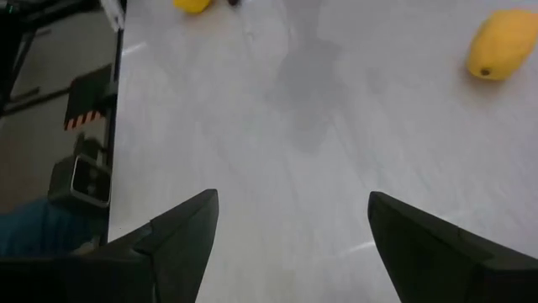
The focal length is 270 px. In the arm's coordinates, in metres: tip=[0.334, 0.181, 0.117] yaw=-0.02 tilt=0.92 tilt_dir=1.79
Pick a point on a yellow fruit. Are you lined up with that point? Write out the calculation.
Yellow fruit: pixel (500, 45)
Spot straight below the gripper: (329, 252)
Offset right in the picture ≈ 0.159 m
Offset up in the picture ≈ 0.151 m
Picture right, in the arm's axes = (cos(yaw), sin(yaw)) = (cos(-0.02), sin(-0.02)) = (1.000, -0.020)
Picture up, in the arm's axes = (-sin(yaw), cos(yaw)) = (0.020, 1.000)
Move = offset right × picture right + offset up × picture up = 0.159 × (1.000, -0.020) + 0.151 × (0.020, 1.000) = (0.162, 0.148) m
Target = tip + move = (0.334, 0.181) + (0.162, 0.148) = (0.496, 0.329) m
Distance to move = √(0.162² + 0.148²) = 0.219 m
Lined up (within 0.02 m)? 0.219 ≥ 0.02, so no
